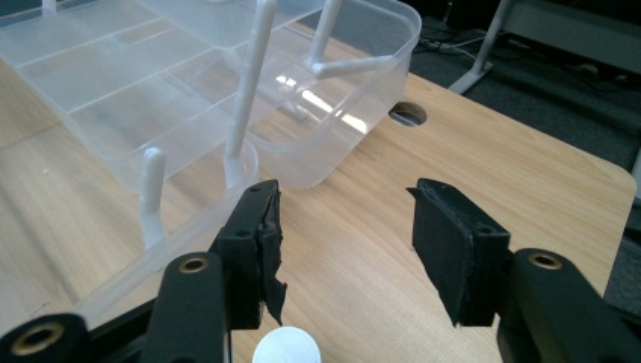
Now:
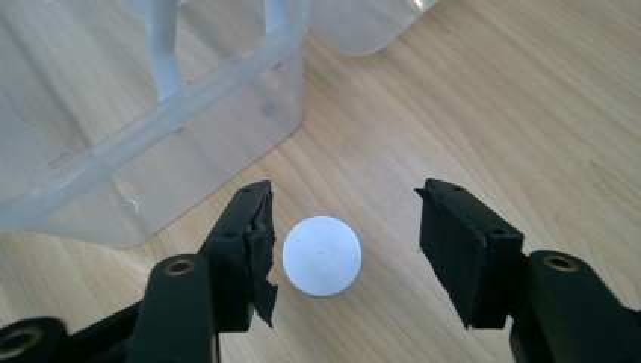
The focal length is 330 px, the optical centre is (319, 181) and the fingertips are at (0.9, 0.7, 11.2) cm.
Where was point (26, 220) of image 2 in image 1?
out of view
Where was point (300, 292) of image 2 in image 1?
out of view
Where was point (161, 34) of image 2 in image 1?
[150, 201]
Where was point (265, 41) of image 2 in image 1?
[228, 194]
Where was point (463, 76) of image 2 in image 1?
[392, 192]
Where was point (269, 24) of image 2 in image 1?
[230, 181]
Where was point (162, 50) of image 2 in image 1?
[150, 212]
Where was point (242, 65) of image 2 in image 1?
[216, 210]
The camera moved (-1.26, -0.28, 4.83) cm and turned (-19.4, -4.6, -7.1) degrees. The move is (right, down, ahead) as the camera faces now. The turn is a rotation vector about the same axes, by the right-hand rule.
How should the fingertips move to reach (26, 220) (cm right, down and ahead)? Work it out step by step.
Match in image 1: out of view, so can't triangulate
Depth by eye ≈ 12.5 cm
Right of the camera = (x - centre x) * depth / focal length = (26 - 319) * 12.5 / 330 = -11.1 cm
Down from the camera = (y - centre y) * depth / focal length = (220 - 181) * 12.5 / 330 = 1.5 cm
Offset = (right, down, depth) - fingertips = (-11.1, 1.5, 12.5) - (0.9, 0.7, 11.2) = (-12.0, 0.8, 1.3) cm
Between the fingers? no
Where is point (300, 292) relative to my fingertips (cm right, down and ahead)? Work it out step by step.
Match in image 1: out of view, so can't triangulate
Depth by eye ≈ 20.7 cm
Right of the camera = (x - centre x) * depth / focal length = (300 - 319) * 20.7 / 330 = -1.2 cm
Down from the camera = (y - centre y) * depth / focal length = (292 - 181) * 20.7 / 330 = 7.0 cm
Offset = (right, down, depth) - fingertips = (-1.2, 7.0, 20.7) - (0.9, 0.7, 11.2) = (-2.1, 6.3, 9.5) cm
Between the fingers? no
